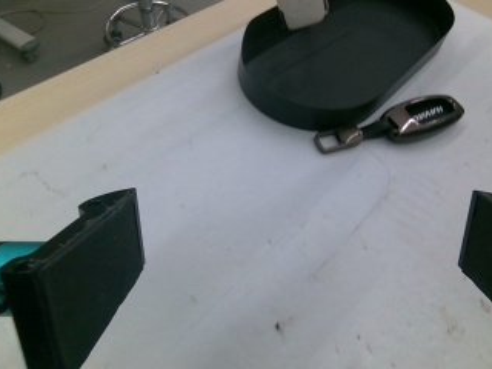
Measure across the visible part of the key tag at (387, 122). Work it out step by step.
True size: about 2.7 cm
Endpoints: (384, 113), (394, 141)
Size in pixels = sqrt((394 - 384)^2 + (141 - 113)^2) = 30 px
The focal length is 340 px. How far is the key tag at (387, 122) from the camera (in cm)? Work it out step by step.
Depth = focal length * true size / size in pixels = 340 * 2.7 / 30 = 30.6 cm
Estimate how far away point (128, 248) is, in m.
0.085
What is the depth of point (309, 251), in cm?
24.1
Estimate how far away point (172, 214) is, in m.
0.248
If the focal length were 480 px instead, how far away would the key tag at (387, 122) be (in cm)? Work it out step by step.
Depth = focal length * true size / size in pixels = 480 * 2.7 / 30 = 43.2 cm
